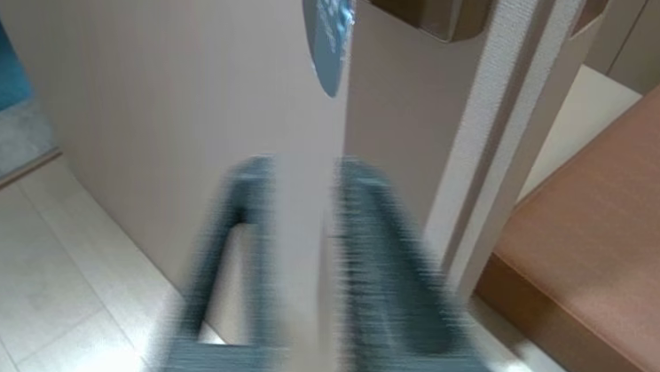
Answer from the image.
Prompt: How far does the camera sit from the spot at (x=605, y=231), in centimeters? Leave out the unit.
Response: 61.0

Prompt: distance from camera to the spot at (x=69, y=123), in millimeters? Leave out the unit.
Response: 1036

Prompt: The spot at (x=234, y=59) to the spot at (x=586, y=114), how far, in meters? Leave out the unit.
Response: 0.572

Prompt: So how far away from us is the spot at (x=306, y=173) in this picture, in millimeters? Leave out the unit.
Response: 461

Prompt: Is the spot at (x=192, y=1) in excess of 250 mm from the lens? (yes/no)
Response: yes

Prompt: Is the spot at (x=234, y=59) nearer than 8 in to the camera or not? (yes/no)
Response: no

